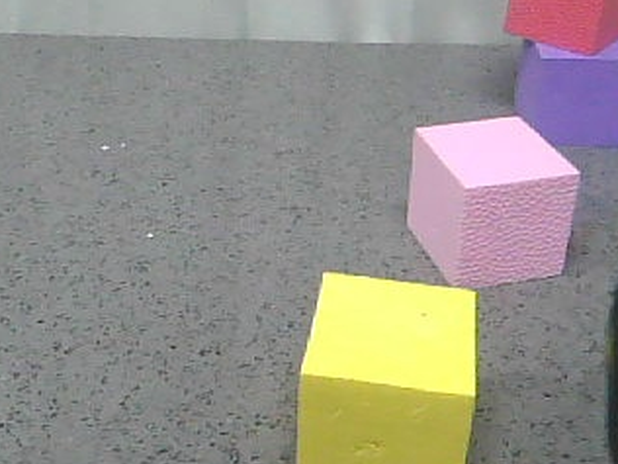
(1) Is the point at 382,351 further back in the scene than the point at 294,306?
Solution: nope
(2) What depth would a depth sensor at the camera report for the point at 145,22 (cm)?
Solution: 73.7cm
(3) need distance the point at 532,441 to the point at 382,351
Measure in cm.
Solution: 9.2cm
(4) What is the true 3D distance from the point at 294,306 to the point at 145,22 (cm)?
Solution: 35.9cm
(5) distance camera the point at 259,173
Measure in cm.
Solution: 57.0cm
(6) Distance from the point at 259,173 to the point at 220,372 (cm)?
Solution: 17.5cm
